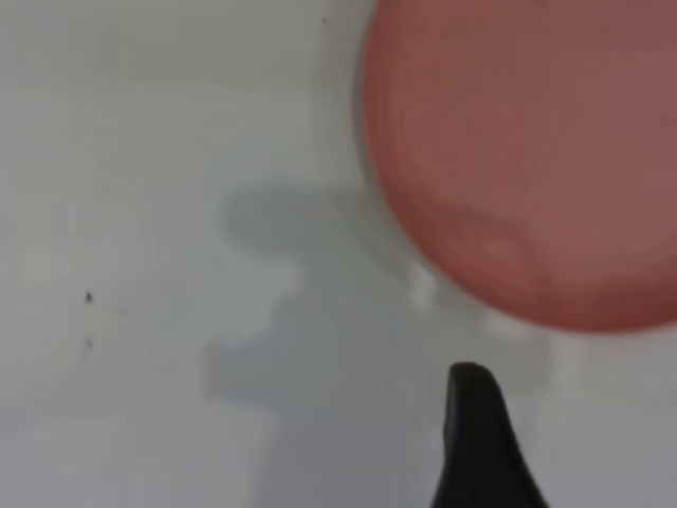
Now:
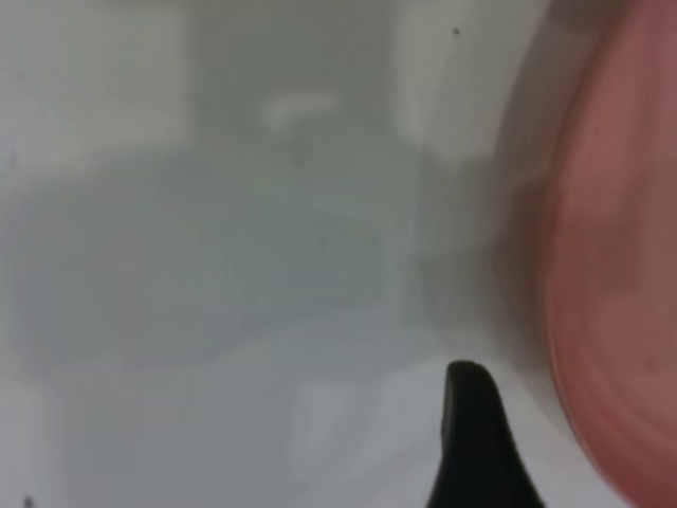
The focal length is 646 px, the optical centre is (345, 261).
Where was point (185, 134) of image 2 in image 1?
[190, 75]
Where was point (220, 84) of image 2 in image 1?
[208, 48]
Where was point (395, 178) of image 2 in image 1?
[305, 96]
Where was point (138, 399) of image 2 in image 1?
[159, 232]
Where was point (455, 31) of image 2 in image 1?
[332, 17]
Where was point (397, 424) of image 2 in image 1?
[319, 258]
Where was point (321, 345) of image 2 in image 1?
[267, 200]
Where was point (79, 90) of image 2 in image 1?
[139, 54]
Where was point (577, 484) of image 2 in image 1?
[452, 311]
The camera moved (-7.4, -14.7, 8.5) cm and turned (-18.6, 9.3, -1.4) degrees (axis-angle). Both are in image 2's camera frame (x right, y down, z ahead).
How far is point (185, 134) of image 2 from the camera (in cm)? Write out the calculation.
Same point in image 1: (190, 75)
Lens distortion: small
Without the rotation = (190, 75) rotated by (18.6, -9.3, 1.4) degrees = (42, -214)
Disparity in y = -214 - 134 = -348 px
Pixels from centre = -214 - 261 = -475 px
Depth = (focal length * move down - pixels from centre * move ahead) / disparity = (646 * (-14.7) - (-475) * 8.5) / (-348) = (-9496.2 - (-4037.5)) / (-348) = -5458.7 / (-348) = 15.7 cm
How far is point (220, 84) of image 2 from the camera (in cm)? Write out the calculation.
Same point in image 1: (208, 48)
Lens distortion: small
Without the rotation = (208, 48) rotated by (18.6, -9.3, 1.4) degrees = (63, -251)
Disparity in y = -251 - 84 = -335 px
Pixels from centre = -251 - 261 = -512 px
Depth = (focal length * move down - pixels from centre * move ahead) / disparity = (646 * (-14.7) - (-512) * 8.5) / (-335) = (-9496.2 - (-4352)) / (-335) = -5144.2 / (-335) = 15.4 cm
